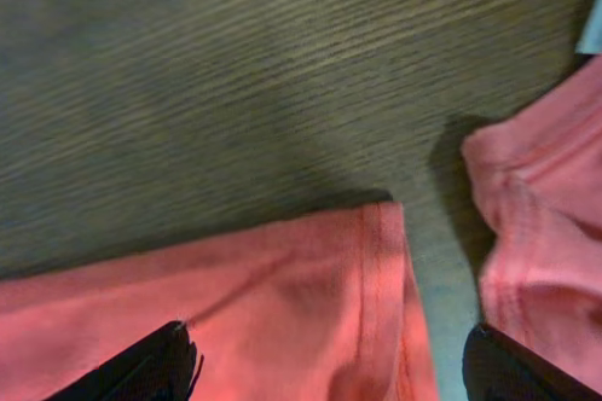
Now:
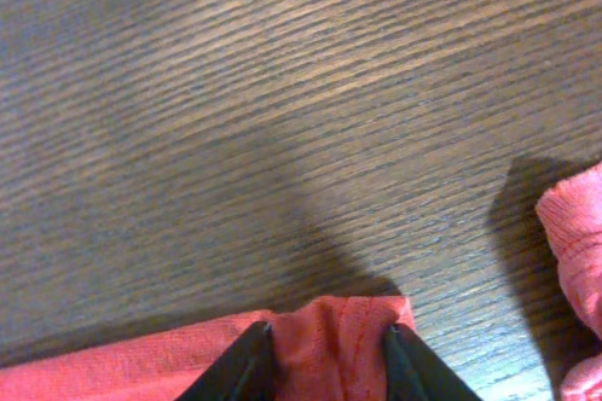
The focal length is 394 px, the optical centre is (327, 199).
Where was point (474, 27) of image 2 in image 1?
[420, 17]
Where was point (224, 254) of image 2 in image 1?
[236, 185]
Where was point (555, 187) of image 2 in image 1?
[473, 134]
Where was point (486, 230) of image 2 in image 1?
[428, 167]
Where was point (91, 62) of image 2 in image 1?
[134, 44]
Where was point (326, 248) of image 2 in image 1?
[312, 181]
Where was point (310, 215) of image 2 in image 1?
[299, 157]
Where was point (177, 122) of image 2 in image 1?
[200, 89]
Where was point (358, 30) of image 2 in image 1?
[334, 20]
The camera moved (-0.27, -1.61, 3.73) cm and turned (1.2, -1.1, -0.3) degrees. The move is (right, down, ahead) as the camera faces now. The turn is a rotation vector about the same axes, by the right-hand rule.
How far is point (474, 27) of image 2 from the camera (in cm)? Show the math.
In image 1: (420, 17)
Lens distortion: small
Without the rotation = (420, 17) rotated by (-1.2, 1.1, 0.3) degrees = (428, 27)
Shift in x = 428 − 474 = -46 px
Pixels from centre = 428 − 327 = 101 px
Depth = (focal length × move right − pixels from centre × move ahead) ÷ shift = (394 × (-0.27) − 101 × 3.73) ÷ (-46) = (-106.38 − 376.73) ÷ (-46) = -483.11 ÷ (-46) = 10.5 cm
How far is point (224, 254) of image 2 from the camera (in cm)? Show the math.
In image 1: (236, 185)
Lens distortion: small
Without the rotation = (236, 185) rotated by (-1.2, 1.1, 0.3) degrees = (244, 193)
Shift in y = 193 − 254 = -61 px
Pixels from centre = 193 − 199 = -6 px
Depth = (focal length × move down − pixels from centre × move ahead) ÷ shift = (394 × (-1.61) − (-6) × 3.73) ÷ (-61) = (-634.34 − (-22.38)) ÷ (-61) = -611.96 ÷ (-61) = 10.0 cm
